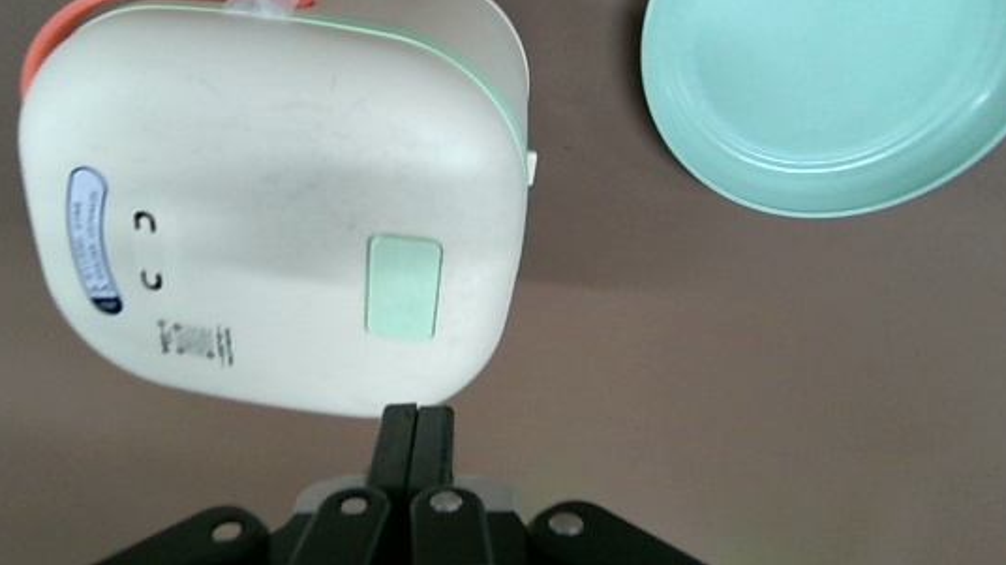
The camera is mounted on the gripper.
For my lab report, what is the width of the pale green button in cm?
~2.5 centimeters
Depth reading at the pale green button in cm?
~25.2 centimeters
